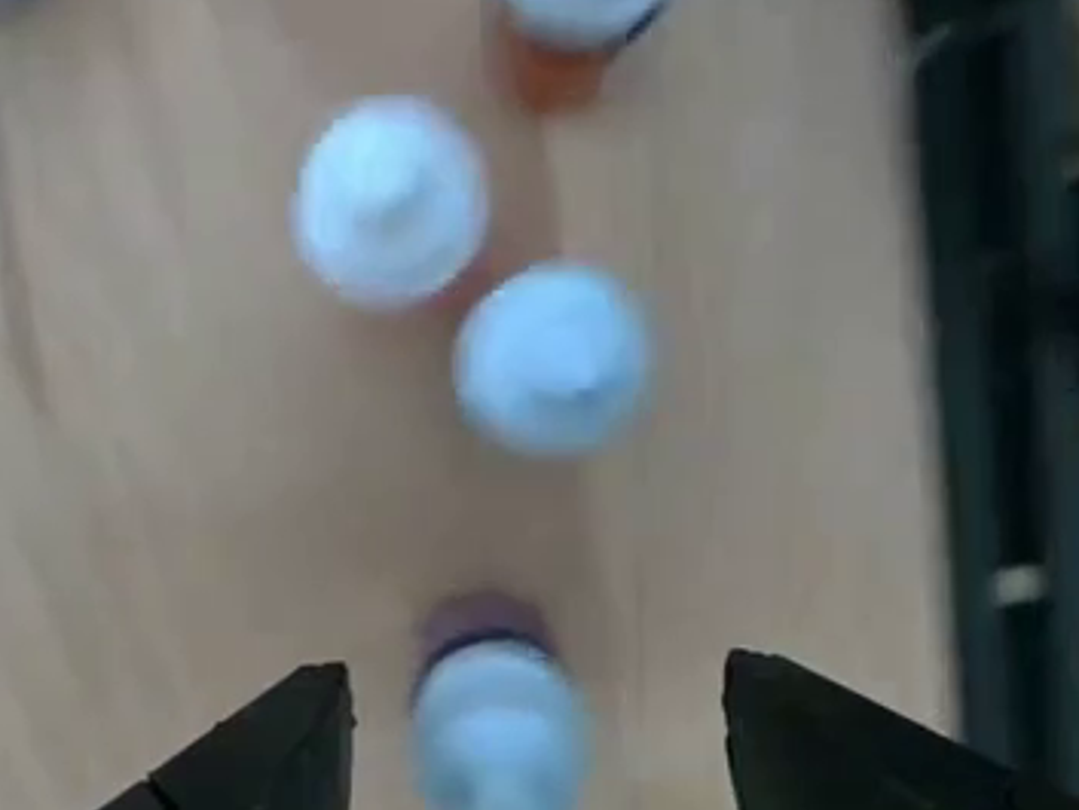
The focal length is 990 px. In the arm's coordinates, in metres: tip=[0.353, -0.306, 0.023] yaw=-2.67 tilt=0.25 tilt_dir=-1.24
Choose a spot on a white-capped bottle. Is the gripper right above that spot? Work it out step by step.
White-capped bottle: at (496, 710)
Where the gripper would land: (530, 682)
Offset right in the picture ≈ -0.005 m
Offset up in the picture ≈ 0.003 m
Picture right, in the arm's axes = (cos(yaw), sin(yaw)) = (cos(-2.67), sin(-2.67)) = (-0.891, -0.454)
Picture up, in the arm's axes = (-sin(yaw), cos(yaw)) = (0.454, -0.891)
Move = offset right * picture right + offset up * picture up = -0.005 * (-0.891, -0.454) + 0.003 * (0.454, -0.891) = (0.006, 0.000) m
New position = tip + move = (0.353, -0.306) + (0.006, 0.000) = (0.359, -0.306) m
Distance to move = sqrt(0.006^2 + 0.000^2) = 0.006 m
Lined up (within 0.02 m)? 0.006 < 0.02, so yes
